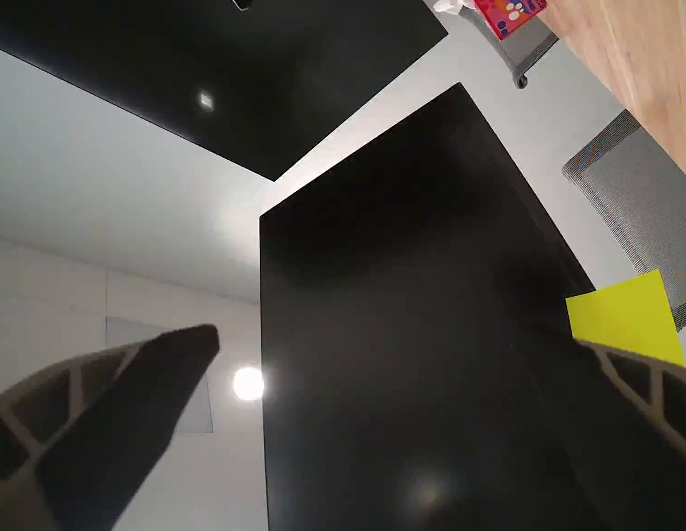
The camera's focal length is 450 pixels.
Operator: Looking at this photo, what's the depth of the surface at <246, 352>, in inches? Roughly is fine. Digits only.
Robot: 116
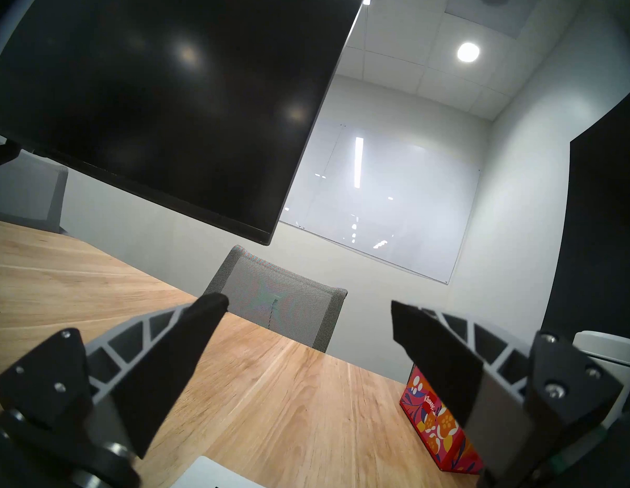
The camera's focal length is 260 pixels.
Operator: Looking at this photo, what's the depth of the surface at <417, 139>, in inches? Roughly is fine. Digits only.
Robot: 103
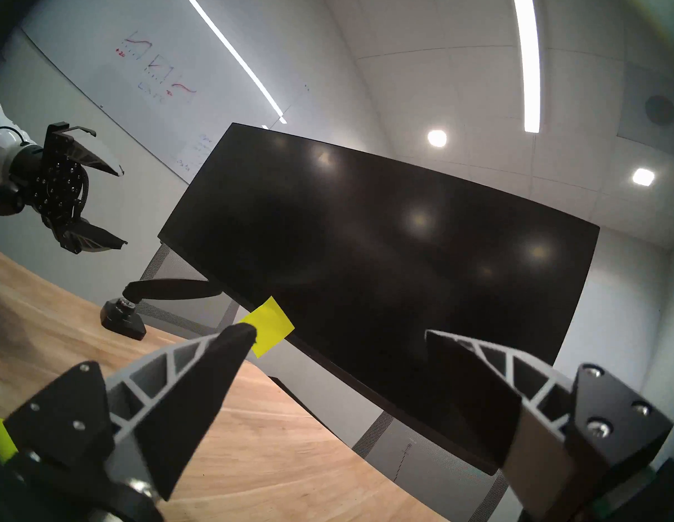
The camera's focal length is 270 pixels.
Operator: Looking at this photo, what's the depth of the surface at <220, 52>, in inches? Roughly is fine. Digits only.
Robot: 61
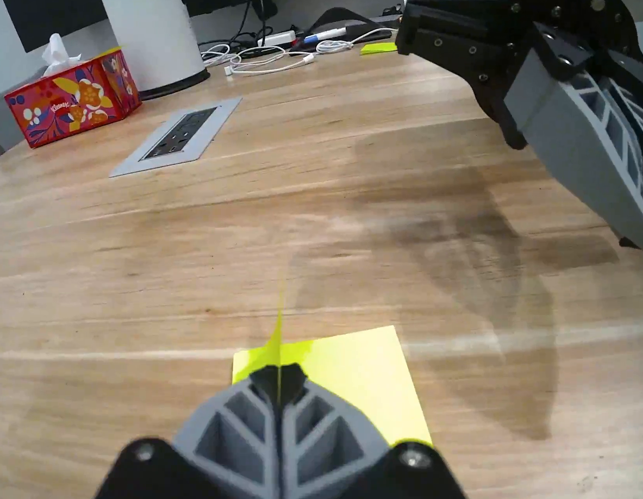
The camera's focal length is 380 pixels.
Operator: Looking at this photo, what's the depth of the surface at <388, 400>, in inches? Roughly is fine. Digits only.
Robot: 6
